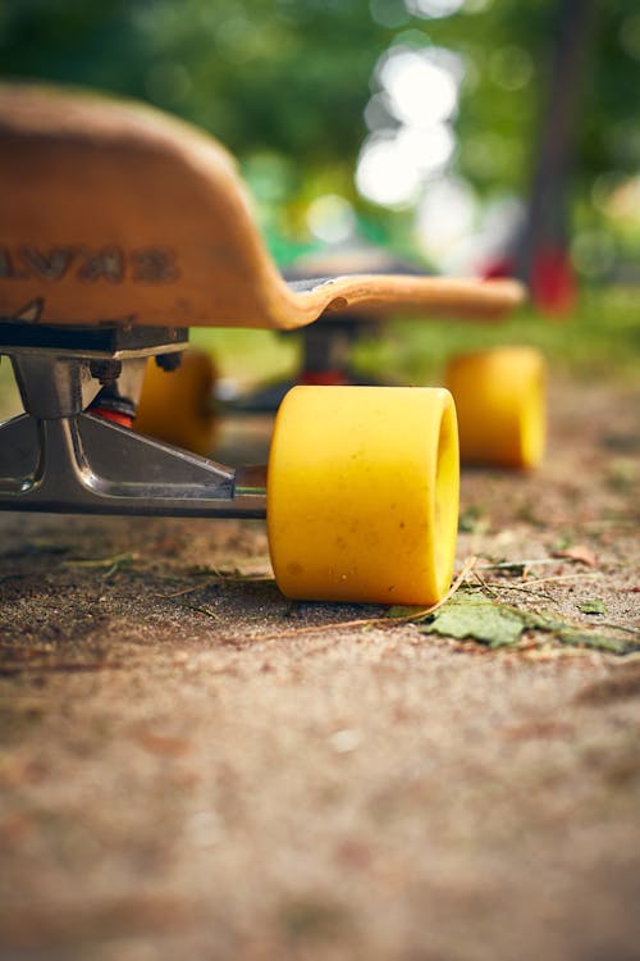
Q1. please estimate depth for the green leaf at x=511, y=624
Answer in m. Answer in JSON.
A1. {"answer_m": 0.518}

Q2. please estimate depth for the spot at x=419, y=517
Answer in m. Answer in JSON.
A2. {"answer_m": 0.512}

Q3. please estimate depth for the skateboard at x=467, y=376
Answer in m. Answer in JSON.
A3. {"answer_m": 0.798}

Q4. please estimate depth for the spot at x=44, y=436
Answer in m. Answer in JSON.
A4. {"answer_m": 0.549}

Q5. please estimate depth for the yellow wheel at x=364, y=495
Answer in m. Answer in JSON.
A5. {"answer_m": 0.513}

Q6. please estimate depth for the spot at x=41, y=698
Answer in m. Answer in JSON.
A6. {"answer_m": 0.469}

